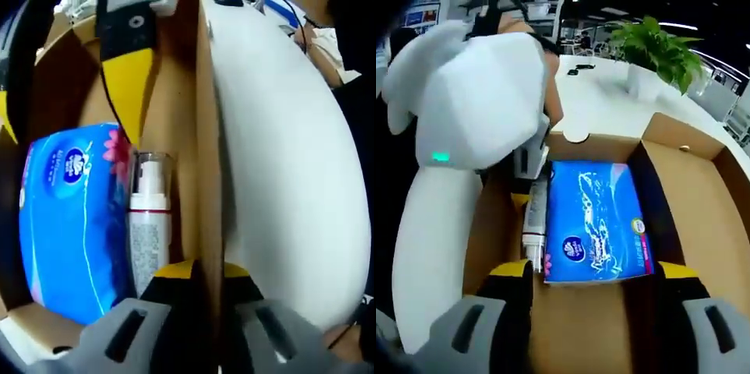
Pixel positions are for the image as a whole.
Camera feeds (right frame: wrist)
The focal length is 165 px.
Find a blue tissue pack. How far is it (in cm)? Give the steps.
Position in the image: (594, 222)
Endpoints: (546, 222), (643, 222)
Apparent size = 643 - 546 = 97 px
Physical size: about 9.2 cm
Distance = focal length * physical size / apparent size = 165 * 9.2 / 97 = 15.6 cm
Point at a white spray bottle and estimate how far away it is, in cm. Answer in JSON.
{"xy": [534, 214], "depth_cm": 17.1}
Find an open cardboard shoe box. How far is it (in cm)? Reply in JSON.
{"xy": [582, 144], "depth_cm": 17.9}
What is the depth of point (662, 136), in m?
0.178
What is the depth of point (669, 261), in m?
0.114
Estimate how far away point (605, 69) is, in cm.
83.2
